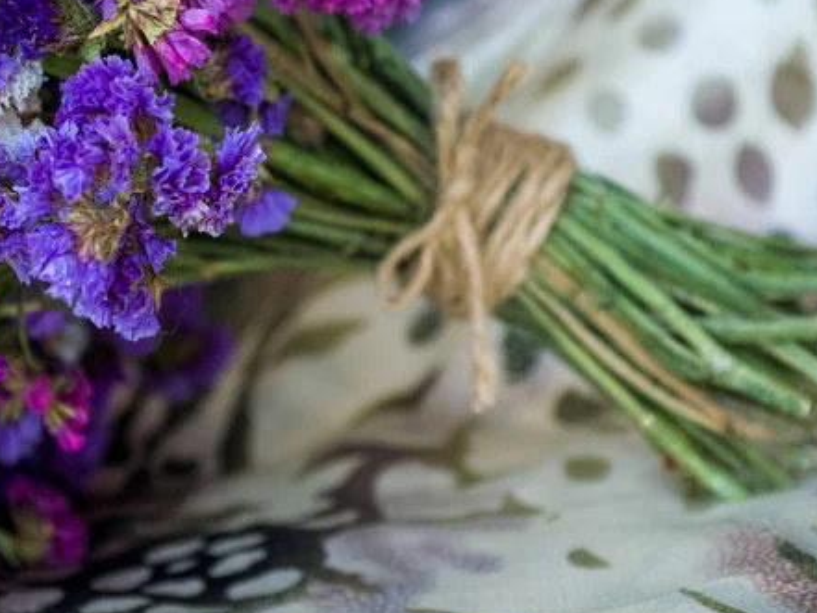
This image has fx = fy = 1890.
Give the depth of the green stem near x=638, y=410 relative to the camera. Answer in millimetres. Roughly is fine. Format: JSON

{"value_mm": 329}

